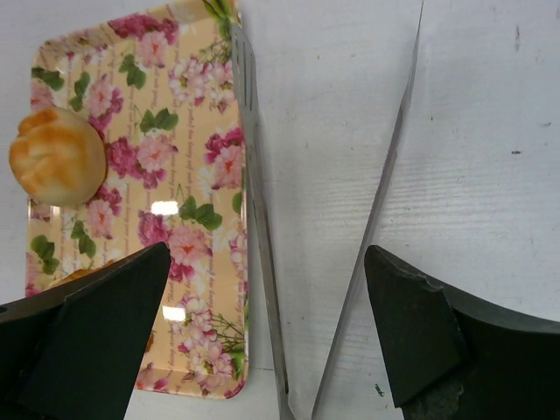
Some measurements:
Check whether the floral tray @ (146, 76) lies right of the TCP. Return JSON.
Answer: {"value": false}
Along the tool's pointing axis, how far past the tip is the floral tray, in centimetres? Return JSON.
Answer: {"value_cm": 18.8}
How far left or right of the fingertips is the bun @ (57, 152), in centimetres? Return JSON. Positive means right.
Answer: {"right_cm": -16.2}
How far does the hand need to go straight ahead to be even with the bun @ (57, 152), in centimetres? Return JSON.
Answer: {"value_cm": 11.4}
